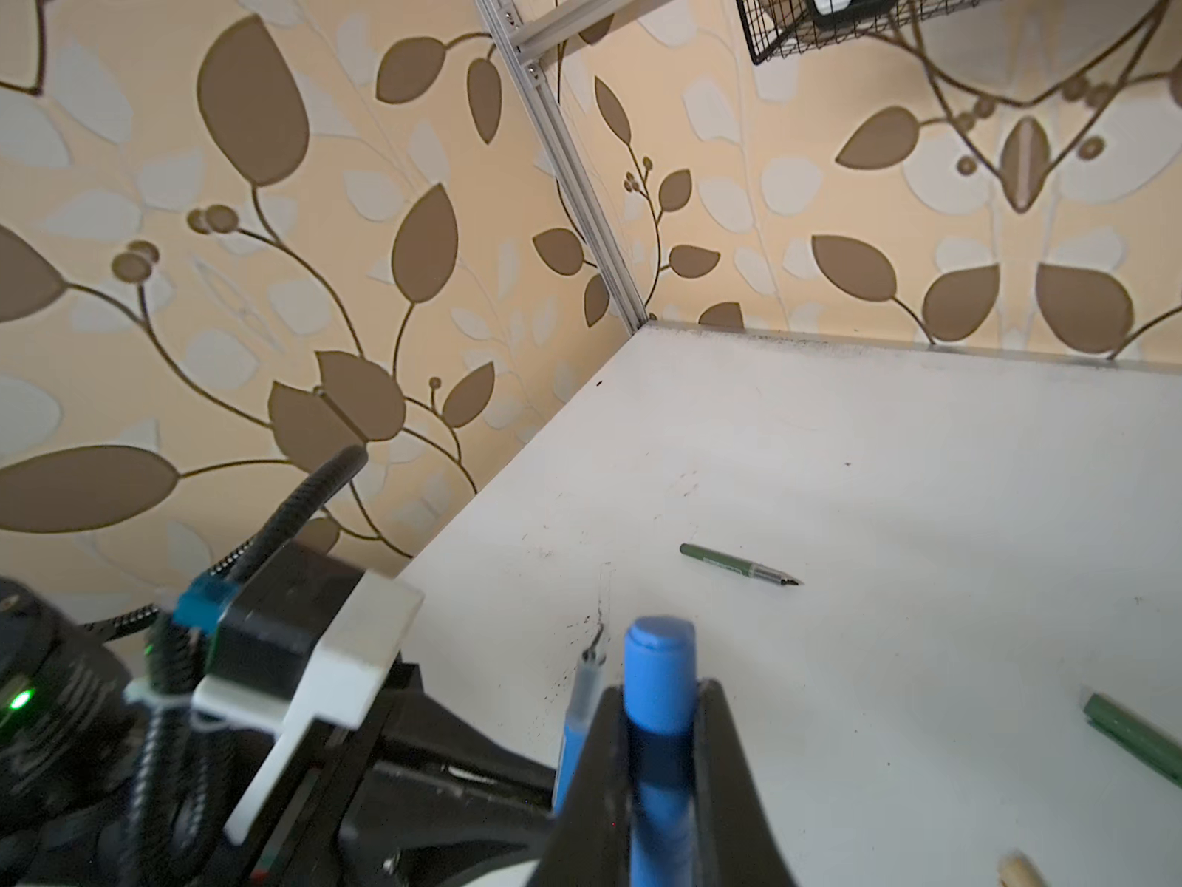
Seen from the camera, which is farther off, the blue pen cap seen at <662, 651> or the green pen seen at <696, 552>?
the green pen

